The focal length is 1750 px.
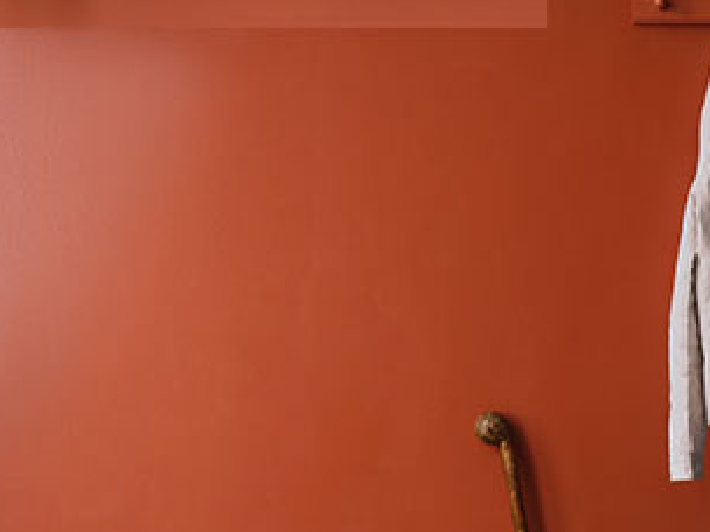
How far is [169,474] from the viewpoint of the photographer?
10.4 feet

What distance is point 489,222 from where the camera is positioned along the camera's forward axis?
3.16 m

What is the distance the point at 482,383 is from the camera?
10.4ft

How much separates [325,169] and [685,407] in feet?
2.47

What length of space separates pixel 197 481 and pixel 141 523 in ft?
0.42

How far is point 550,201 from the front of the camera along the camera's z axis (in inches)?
124

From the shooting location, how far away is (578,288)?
3.17 metres

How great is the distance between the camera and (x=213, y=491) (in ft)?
10.4

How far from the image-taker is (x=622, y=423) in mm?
3171

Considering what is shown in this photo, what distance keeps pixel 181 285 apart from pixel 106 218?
7.2 inches

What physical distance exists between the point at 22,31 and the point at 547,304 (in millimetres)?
1066

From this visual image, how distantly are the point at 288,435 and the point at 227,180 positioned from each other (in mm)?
473

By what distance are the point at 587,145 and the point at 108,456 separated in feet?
3.37

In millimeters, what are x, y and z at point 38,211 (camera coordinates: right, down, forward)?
(-573, -100, 3145)

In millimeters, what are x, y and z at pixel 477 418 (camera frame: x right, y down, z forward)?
(218, 274, 3154)

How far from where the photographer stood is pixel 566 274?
10.4 feet

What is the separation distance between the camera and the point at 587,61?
10.4ft

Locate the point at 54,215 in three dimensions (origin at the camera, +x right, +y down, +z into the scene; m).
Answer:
(-0.54, -0.09, 3.15)
